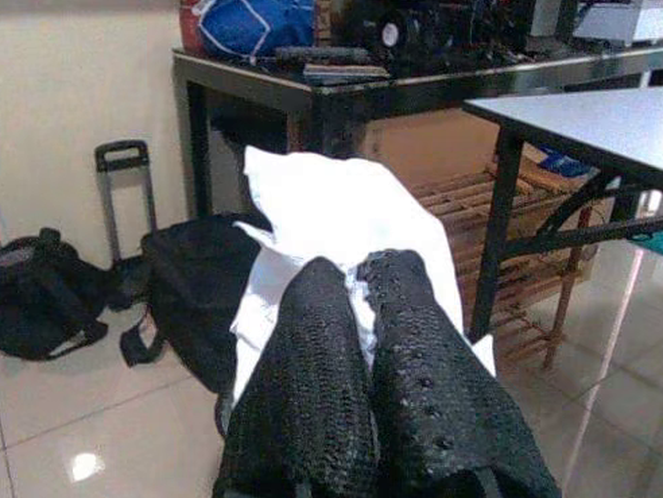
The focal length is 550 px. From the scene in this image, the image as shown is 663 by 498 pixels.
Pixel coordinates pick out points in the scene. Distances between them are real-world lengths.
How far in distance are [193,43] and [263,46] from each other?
0.261m

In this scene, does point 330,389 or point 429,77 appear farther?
point 429,77

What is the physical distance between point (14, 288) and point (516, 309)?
1.086 meters

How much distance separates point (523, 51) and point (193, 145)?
0.815m

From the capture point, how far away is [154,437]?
3.224 ft

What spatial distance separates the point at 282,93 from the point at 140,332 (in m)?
0.627

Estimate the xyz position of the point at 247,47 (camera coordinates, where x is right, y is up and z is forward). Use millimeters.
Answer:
(-178, 423, 1137)

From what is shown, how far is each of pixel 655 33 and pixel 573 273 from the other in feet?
2.234

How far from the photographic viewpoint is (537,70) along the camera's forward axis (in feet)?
3.885

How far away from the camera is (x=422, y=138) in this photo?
1.094 meters

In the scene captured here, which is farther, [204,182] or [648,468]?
[204,182]

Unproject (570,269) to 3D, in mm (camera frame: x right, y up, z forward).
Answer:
(467, -39, 1089)

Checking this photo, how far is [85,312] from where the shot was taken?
1175 millimetres

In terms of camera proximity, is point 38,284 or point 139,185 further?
point 139,185

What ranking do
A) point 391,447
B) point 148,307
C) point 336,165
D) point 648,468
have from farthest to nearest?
point 148,307 > point 648,468 > point 336,165 > point 391,447

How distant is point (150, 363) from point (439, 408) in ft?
3.886

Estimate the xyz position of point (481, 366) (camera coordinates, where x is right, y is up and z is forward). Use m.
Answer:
(0.018, -0.014, 0.068)

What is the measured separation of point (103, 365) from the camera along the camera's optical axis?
1.146m

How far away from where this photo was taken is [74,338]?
1.207m

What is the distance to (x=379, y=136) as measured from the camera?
3.389 feet

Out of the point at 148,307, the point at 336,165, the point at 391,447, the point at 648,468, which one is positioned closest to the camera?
the point at 391,447

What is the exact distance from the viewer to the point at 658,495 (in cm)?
93.2

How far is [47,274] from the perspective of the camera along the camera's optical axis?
3.600 ft
